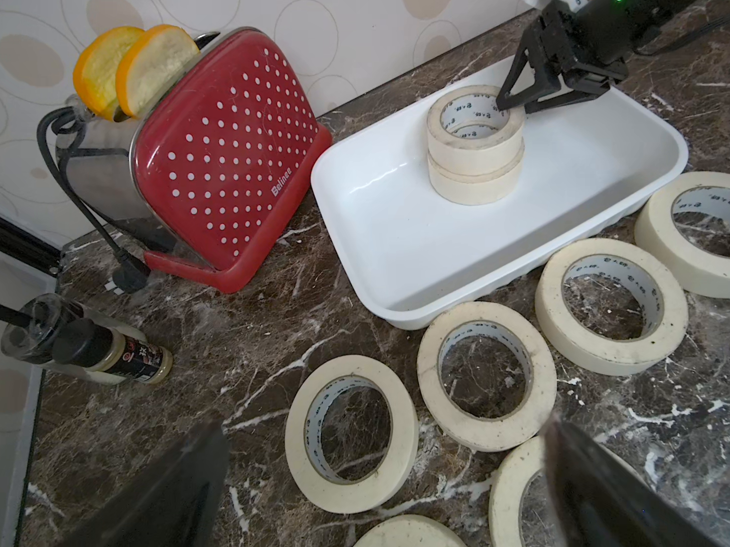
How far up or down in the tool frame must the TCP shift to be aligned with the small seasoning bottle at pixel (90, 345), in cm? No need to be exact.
Down 13 cm.
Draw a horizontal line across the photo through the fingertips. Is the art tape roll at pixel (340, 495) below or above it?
Below.
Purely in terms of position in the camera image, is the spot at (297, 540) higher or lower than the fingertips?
Lower.
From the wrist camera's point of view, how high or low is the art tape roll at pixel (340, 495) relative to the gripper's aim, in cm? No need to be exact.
Down 19 cm.
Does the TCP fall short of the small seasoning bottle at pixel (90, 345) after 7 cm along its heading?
Yes.
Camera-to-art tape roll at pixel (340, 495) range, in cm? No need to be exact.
27 cm.
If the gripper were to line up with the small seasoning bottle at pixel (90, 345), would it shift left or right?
Left.
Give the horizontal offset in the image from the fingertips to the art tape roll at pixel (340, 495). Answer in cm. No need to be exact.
Left 4 cm.
